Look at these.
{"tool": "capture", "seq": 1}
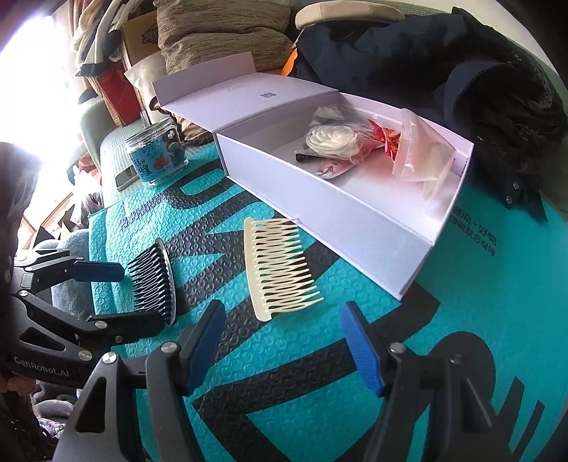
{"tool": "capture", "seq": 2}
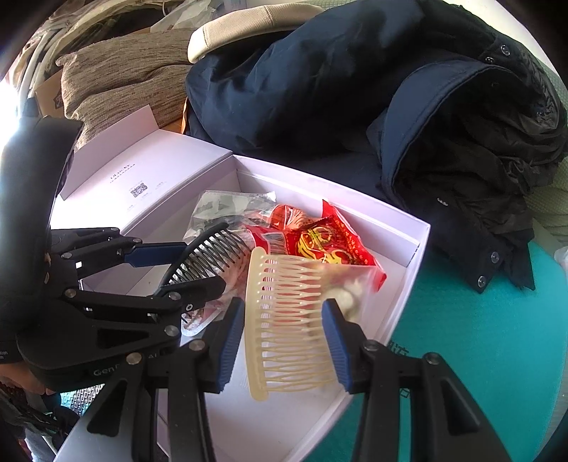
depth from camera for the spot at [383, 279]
Approximately 13.5 cm
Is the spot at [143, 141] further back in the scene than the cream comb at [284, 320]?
Yes
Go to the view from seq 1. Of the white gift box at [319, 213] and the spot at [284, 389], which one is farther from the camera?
The white gift box at [319, 213]
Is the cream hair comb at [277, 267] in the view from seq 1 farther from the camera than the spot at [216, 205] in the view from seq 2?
No
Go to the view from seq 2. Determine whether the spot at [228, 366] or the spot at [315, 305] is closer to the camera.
The spot at [228, 366]
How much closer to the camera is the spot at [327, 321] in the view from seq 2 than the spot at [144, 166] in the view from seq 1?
12.9 cm
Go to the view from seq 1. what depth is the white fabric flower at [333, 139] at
Approximately 21.8 cm
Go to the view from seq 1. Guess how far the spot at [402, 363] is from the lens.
Approximately 6.4 cm
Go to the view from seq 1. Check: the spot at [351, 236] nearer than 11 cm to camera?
No
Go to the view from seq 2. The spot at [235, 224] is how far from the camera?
Approximately 19.8 cm
